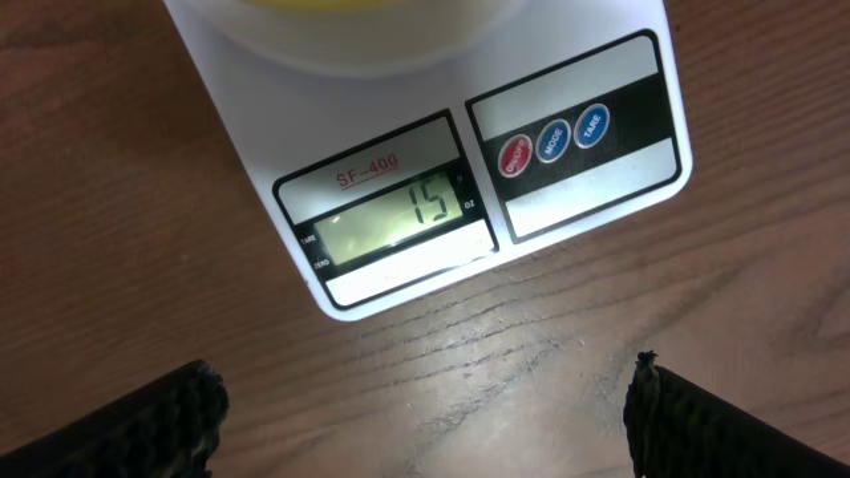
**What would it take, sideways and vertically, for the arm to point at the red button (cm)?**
right by 3.3, then up by 3.3

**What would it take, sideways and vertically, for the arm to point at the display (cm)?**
left by 0.2, then up by 1.4

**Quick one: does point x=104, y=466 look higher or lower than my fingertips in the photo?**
lower

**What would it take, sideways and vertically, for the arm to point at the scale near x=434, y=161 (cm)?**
right by 0.3, then up by 3.0

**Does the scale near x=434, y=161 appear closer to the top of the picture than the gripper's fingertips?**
yes

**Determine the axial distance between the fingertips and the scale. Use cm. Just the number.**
7.8

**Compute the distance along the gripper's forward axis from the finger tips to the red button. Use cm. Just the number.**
8.1

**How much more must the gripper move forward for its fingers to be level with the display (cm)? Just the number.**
7.6

